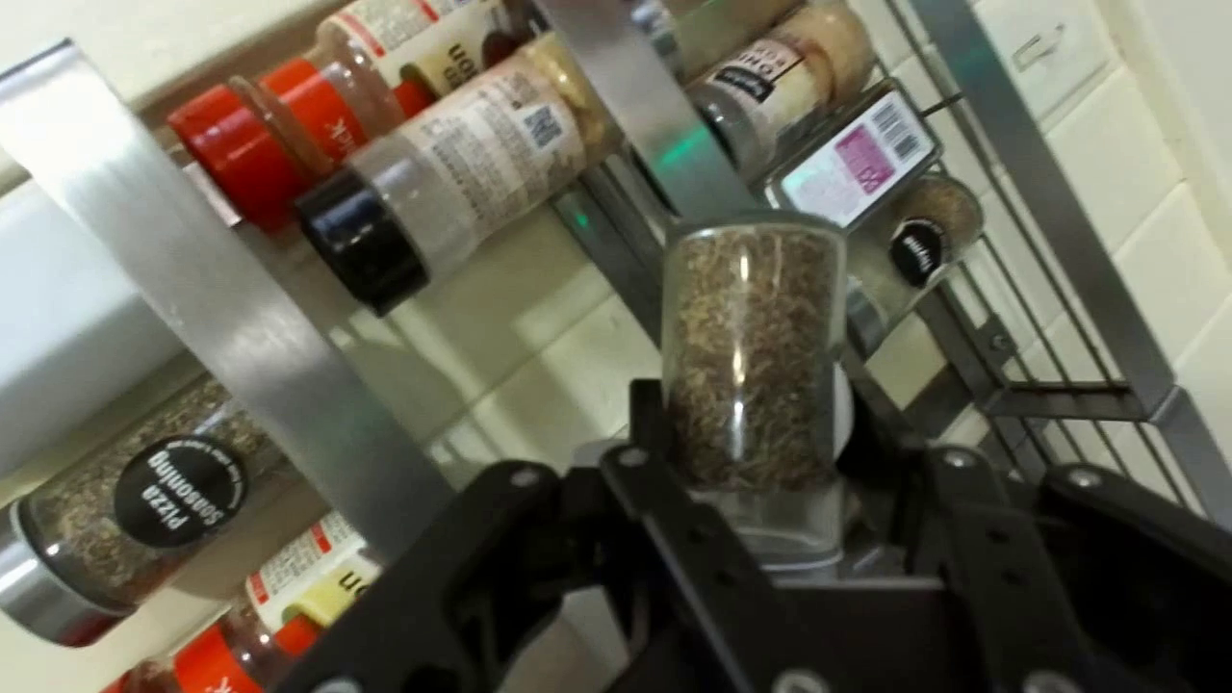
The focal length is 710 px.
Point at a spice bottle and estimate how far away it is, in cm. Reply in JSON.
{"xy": [755, 337], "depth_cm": 14.9}
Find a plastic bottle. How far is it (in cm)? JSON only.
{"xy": [785, 83], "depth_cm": 27.6}
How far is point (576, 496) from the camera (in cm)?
12.2
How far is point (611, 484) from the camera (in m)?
0.118
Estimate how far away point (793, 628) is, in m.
0.077
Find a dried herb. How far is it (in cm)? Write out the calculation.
Position in the image: (755, 385)
Opposite edges: (750, 489), (755, 225)
Size in the image = sqrt((755 - 750)^2 + (489 - 225)^2) = 264 px
Physical size: about 5.6 cm
Distance from the camera = focal length * physical size / size in the image = 710 * 5.6 / 264 = 15.1 cm
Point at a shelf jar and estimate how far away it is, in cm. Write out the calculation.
Position in the image: (182, 487)
Opposite edges: (82, 458), (175, 573)
Size in the image = sqrt((175 - 82)^2 + (573 - 458)^2) = 148 px
Physical size: about 4.0 cm
Distance from the camera = focal length * physical size / size in the image = 710 * 4.0 / 148 = 19.2 cm
